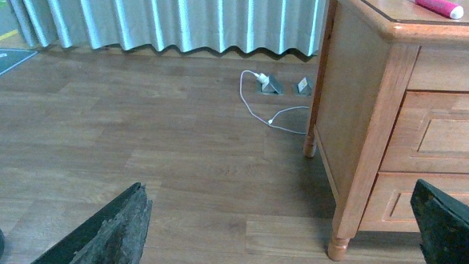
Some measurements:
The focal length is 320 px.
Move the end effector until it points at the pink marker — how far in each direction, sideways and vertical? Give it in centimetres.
right 25.6 and up 0.2

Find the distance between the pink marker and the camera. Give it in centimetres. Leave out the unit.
41.2

